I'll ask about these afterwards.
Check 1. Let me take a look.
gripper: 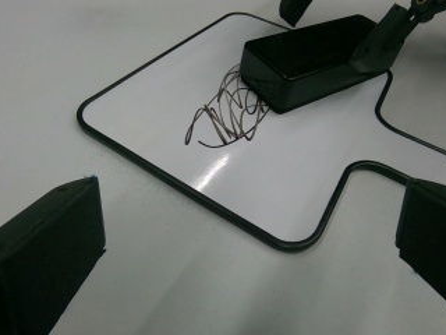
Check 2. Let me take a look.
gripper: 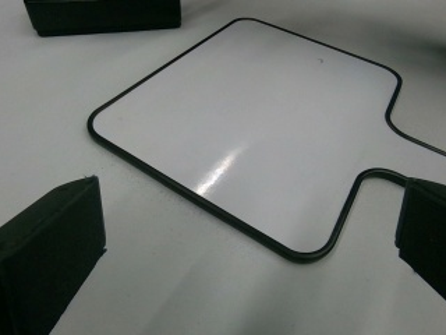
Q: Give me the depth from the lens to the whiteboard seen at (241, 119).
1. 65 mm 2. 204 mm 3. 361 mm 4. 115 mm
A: 2
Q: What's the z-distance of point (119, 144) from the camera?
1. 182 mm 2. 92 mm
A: 1
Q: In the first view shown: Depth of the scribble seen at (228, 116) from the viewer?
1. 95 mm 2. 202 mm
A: 2
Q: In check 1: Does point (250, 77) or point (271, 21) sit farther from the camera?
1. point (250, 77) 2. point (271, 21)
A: 2
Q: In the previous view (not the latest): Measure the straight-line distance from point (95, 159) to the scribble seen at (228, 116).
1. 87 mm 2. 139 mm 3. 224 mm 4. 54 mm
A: 1
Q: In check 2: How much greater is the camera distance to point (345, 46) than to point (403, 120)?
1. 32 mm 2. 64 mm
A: 2
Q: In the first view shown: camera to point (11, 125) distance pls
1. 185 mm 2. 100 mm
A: 1
